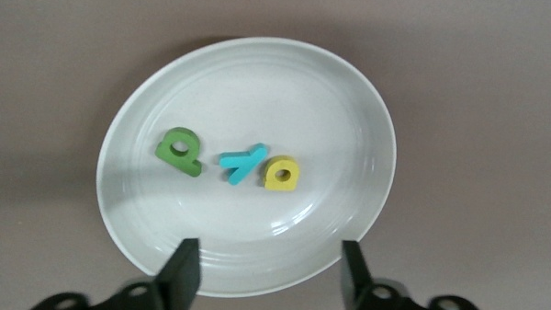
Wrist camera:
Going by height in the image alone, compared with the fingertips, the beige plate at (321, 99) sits higher.
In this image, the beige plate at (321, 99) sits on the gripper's right.
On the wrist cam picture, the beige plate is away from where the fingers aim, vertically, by 6.9 centimetres up.
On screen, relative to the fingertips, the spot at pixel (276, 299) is lower.
